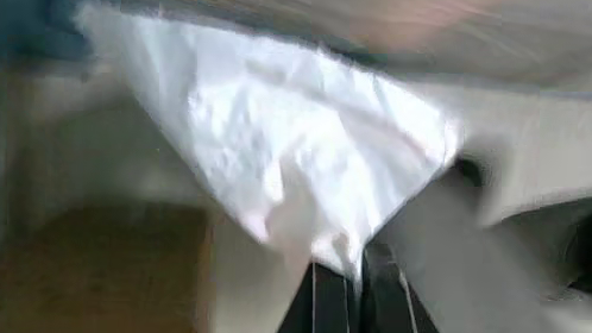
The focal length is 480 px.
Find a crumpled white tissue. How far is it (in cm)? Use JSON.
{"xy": [289, 148], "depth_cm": 9.8}
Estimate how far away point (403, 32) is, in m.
0.396
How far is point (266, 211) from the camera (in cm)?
9.7
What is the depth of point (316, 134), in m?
0.100
